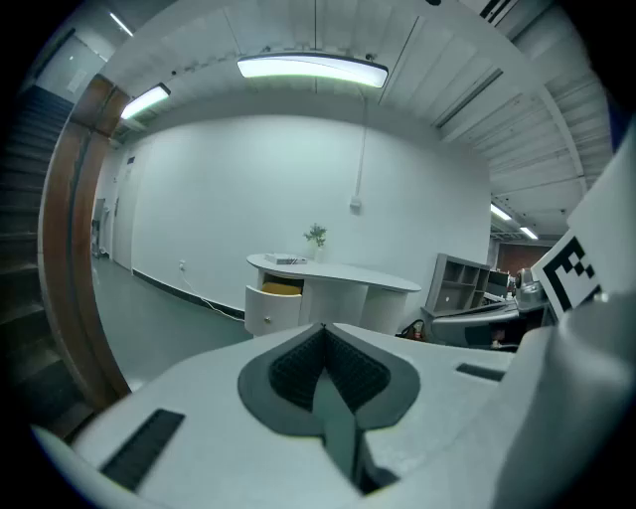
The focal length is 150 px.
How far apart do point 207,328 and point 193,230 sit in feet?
3.334

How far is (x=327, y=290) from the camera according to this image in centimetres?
136.5

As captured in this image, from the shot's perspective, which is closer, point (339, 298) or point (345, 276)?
point (345, 276)

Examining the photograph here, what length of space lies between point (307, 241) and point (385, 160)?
111.9 cm

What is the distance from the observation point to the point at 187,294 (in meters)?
1.361

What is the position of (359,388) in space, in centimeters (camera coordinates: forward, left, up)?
(6.7, -2.2, -7.8)

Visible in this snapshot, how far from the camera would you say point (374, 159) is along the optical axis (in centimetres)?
129.2

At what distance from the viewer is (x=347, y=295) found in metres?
1.375

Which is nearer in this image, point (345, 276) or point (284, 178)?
point (345, 276)

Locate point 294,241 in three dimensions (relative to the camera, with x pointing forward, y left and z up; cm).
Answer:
(134.1, 22.9, 10.6)

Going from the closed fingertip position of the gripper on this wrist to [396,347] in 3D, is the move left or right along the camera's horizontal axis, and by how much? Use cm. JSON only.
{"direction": "right", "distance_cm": 3.4}

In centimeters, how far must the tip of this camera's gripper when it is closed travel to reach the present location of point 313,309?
136.7

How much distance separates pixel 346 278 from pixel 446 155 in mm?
1980

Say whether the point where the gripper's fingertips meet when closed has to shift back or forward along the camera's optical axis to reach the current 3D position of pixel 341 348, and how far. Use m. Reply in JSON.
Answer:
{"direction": "back", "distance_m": 0.025}

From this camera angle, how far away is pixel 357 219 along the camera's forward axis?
4.393 ft

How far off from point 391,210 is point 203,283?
208.4 cm

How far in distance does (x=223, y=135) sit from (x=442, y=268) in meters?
2.780

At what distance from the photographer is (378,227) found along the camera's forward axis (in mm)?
1348

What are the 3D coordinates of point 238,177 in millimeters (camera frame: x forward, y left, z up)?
(1281, 807, 743)

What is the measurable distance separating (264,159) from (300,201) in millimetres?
567

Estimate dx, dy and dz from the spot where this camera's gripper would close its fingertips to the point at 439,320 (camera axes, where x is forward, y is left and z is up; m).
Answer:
(0.026, -0.128, -0.024)

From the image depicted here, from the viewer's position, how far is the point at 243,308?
1394mm

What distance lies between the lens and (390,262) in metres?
1.377

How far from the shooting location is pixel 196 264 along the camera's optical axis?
1349 millimetres

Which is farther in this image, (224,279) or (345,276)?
(224,279)
